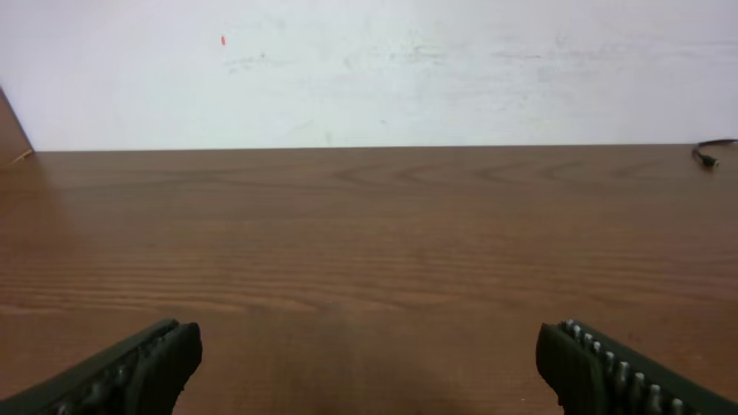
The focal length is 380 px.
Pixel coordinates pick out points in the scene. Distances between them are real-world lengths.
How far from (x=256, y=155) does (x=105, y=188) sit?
211mm

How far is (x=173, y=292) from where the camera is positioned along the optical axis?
1.119 ft

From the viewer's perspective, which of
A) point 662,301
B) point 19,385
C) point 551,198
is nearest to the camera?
point 19,385

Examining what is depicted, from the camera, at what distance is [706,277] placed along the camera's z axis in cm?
35.0

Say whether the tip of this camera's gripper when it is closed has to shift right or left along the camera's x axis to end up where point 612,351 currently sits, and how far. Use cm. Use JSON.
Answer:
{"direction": "right", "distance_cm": 5.0}

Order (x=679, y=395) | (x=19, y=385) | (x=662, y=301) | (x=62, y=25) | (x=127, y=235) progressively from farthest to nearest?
1. (x=62, y=25)
2. (x=127, y=235)
3. (x=662, y=301)
4. (x=19, y=385)
5. (x=679, y=395)

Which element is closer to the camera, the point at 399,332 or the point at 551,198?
the point at 399,332

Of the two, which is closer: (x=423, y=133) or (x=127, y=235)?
(x=127, y=235)

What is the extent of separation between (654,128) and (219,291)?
0.686 meters

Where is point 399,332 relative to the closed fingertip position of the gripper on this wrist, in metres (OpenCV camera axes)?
(0.023, 0.066, 0.207)

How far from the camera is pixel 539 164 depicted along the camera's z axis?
0.560m

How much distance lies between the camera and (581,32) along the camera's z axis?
1.742 ft

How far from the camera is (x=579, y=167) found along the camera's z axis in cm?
54.7

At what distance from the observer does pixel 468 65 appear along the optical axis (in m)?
0.553

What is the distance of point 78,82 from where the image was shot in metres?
0.564

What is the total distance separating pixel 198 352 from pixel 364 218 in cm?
35.1

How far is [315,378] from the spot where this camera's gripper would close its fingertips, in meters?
0.198

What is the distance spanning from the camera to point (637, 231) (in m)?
0.414

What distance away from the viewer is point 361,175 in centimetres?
53.4

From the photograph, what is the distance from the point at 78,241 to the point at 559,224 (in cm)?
54.1

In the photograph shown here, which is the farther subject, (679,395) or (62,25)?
(62,25)

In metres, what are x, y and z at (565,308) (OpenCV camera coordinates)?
(0.167, 0.086, 0.320)

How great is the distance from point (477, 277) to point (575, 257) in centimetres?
10.9

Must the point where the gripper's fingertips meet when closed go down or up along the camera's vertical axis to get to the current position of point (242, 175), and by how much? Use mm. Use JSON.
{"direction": "up", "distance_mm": 81}

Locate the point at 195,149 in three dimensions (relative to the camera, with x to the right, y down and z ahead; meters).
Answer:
(-0.293, -0.098, 0.620)

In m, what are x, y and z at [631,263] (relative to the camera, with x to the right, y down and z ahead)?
(0.258, 0.055, 0.369)

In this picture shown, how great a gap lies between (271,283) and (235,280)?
0.114 ft
